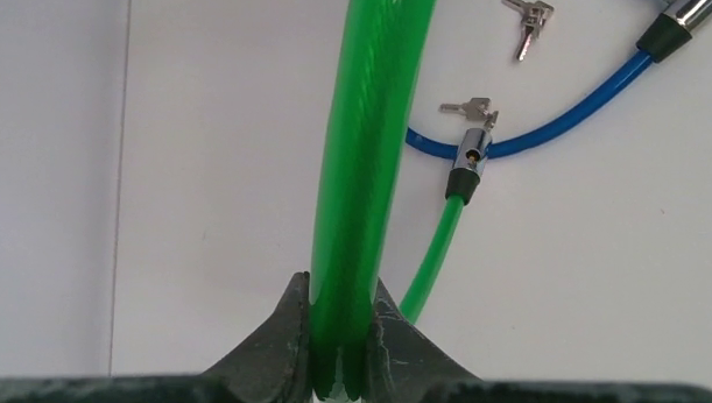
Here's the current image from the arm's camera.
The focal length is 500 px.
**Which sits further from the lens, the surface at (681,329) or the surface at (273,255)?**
the surface at (273,255)

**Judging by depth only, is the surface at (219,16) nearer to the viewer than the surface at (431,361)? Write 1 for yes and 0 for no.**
0

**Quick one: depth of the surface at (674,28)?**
0.309 m

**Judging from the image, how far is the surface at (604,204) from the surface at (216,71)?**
0.434 m

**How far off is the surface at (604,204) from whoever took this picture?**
0.341 m

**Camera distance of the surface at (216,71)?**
0.580 m

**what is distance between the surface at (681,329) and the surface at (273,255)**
0.349 m

